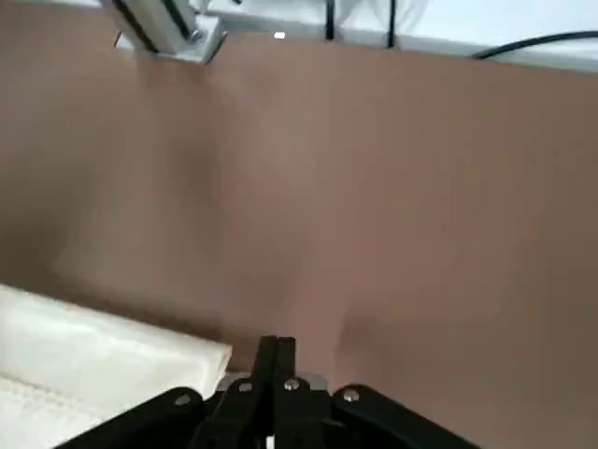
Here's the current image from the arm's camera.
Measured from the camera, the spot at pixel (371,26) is 25.9 centimeters away.
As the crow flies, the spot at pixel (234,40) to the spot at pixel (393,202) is 17.2 centimeters.
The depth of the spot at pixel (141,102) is 26.4 centimeters.
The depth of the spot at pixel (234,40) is 26.9 centimeters.
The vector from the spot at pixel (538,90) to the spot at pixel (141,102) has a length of 26.8 centimeters.
